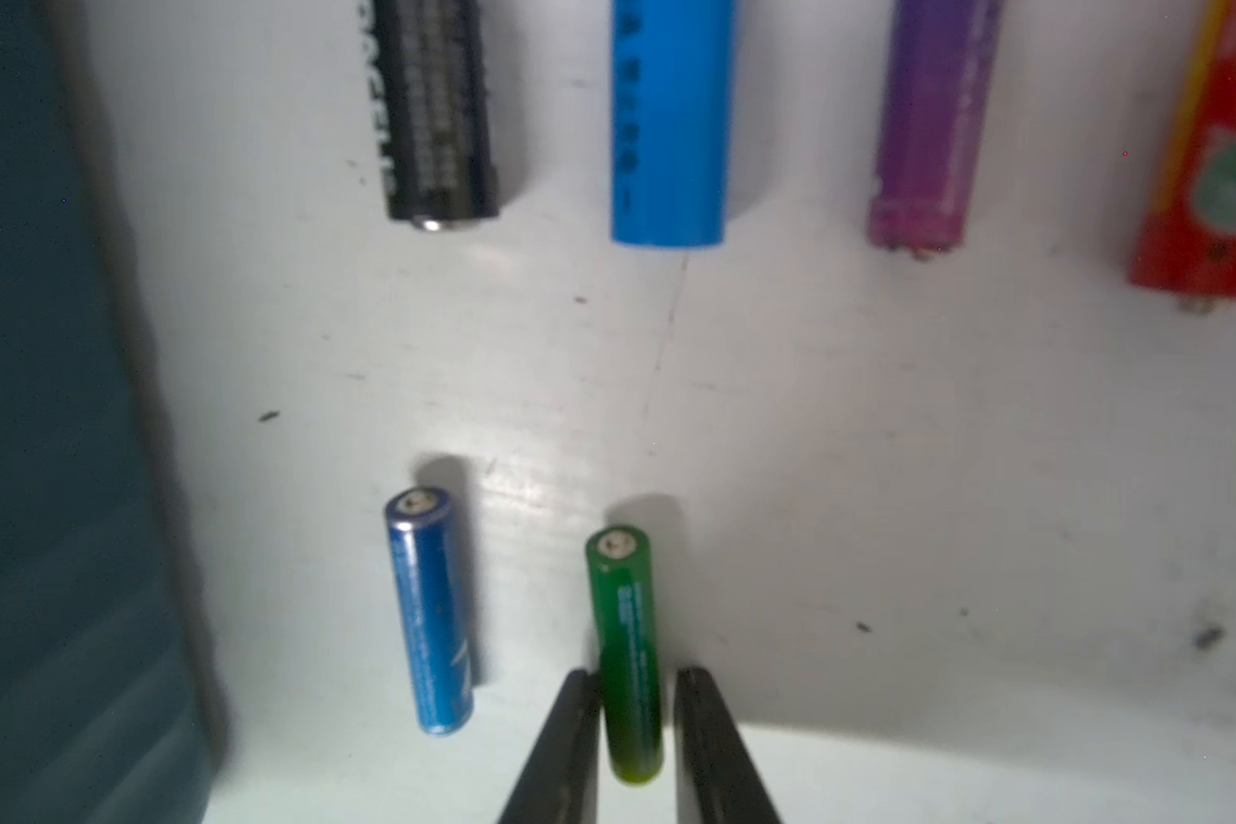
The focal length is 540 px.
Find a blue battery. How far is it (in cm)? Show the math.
Position in the image: (430, 608)
Opposite edges: (415, 487), (453, 732)
Apparent size = √((453 - 415)² + (732 - 487)²) = 248 px
Actual size ≈ 4.4 cm
Depth = focal length · actual size / apparent size = 540 · 4.4 / 248 = 9.6 cm
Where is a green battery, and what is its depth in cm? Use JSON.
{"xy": [624, 623], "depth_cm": 8.3}
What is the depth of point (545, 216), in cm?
7.3
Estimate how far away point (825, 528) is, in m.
0.081
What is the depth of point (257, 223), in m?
0.079
